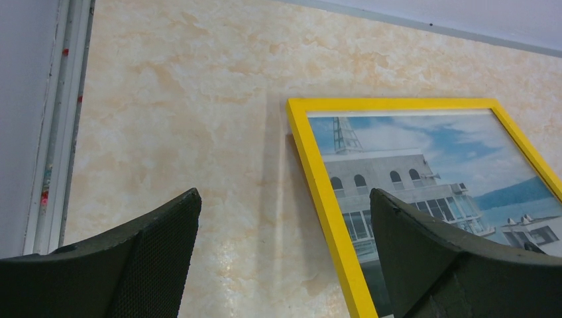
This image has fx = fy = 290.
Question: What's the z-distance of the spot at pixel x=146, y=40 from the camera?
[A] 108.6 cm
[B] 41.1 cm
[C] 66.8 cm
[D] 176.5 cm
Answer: [B]

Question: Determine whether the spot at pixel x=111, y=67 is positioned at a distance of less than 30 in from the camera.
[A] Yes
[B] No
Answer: [A]

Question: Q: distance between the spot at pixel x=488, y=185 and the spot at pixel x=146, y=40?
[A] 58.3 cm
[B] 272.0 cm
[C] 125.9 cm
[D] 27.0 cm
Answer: [A]

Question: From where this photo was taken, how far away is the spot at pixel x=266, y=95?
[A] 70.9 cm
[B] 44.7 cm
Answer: [B]

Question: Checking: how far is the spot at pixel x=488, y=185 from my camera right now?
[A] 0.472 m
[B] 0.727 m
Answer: [A]

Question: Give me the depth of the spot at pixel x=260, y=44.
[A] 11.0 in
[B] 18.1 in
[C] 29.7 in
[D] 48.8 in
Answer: [B]

